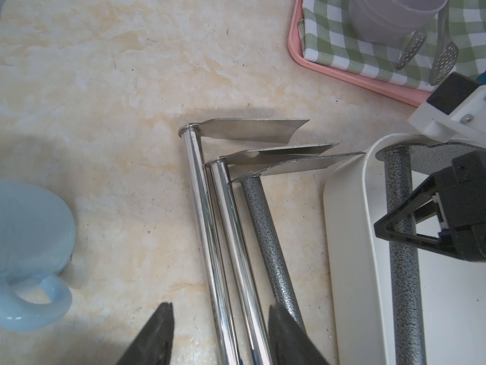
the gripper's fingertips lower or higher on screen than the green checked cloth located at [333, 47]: Lower.
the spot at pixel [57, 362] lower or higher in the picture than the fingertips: Lower.
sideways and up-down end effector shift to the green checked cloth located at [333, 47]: Right: 16.8 centimetres, then up: 12.4 centimetres.
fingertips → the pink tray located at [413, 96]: 39.9 centimetres.
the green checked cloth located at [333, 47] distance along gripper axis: 27.6 centimetres.
